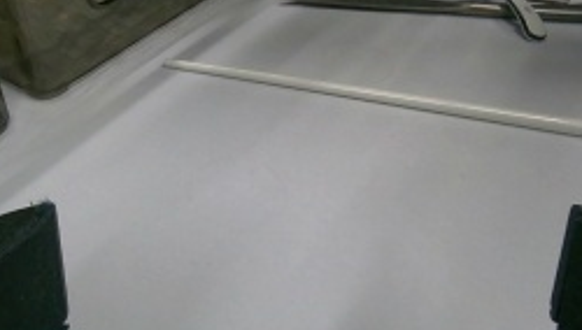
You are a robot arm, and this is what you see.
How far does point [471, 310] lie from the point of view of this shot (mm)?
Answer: 180 mm.
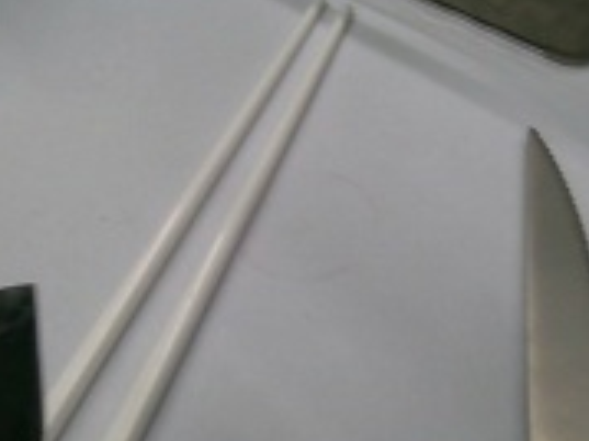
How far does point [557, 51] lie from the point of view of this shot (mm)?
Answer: 233 mm.
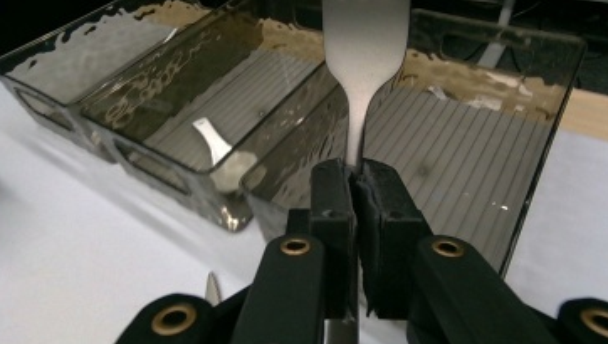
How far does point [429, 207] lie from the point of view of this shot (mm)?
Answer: 287 mm.
